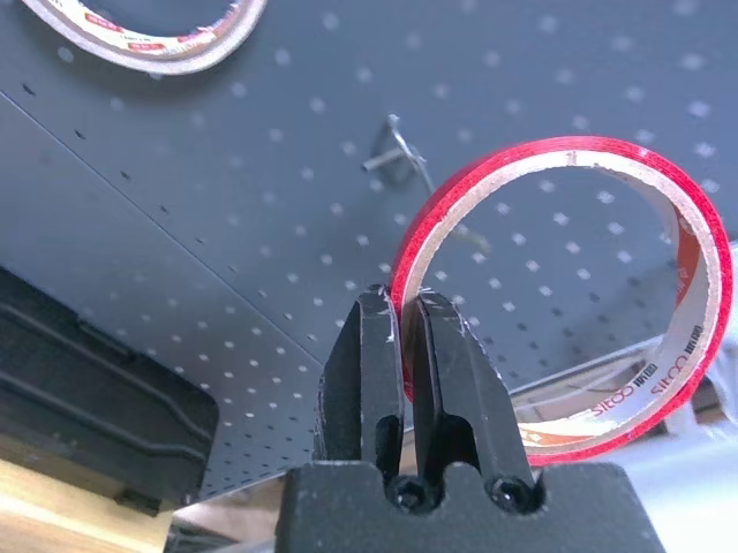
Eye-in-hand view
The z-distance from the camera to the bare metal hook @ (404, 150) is 8.9 inches.
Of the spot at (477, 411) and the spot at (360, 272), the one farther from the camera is the spot at (360, 272).
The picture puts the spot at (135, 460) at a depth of 10.6 inches.
